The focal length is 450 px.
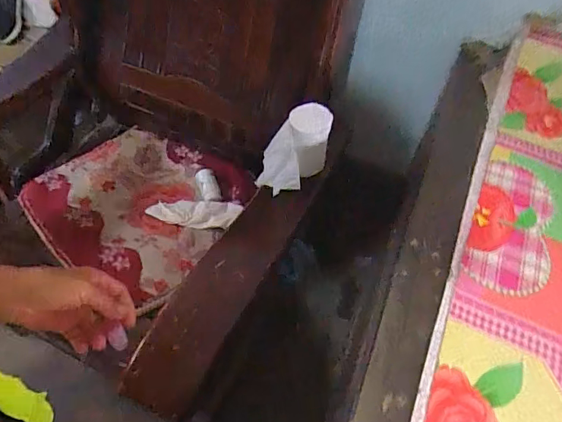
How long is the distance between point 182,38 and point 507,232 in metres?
0.693

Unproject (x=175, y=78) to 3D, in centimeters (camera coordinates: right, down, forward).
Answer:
(-24.8, -31.1, 105.6)

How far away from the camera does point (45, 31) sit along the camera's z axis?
1.243m

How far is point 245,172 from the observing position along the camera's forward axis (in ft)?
3.655

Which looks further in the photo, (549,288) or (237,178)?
(237,178)

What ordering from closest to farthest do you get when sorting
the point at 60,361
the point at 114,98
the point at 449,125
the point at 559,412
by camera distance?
the point at 559,412 → the point at 60,361 → the point at 449,125 → the point at 114,98

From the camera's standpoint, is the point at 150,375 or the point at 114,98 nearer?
the point at 150,375

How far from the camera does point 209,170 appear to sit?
1.140m

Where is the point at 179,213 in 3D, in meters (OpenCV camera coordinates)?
(-0.247, 0.006, 1.089)

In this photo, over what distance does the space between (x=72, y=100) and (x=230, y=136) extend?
1.503ft

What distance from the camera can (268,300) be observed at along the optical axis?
67.4 cm

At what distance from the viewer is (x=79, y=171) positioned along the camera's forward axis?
1186 millimetres

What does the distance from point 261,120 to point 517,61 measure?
0.576m

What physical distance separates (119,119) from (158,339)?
0.788m

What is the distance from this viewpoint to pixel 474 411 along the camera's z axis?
511 mm

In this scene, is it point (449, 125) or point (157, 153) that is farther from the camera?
point (157, 153)

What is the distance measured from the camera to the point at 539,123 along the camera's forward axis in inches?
30.72

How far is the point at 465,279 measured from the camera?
1.974 ft

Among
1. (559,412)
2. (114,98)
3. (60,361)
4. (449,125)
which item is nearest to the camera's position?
(559,412)

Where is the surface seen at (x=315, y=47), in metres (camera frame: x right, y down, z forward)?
(0.074, -0.349, 0.955)

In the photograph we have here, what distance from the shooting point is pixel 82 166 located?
1191 millimetres

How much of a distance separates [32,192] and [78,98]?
29.4 cm

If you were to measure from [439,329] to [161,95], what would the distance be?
860mm
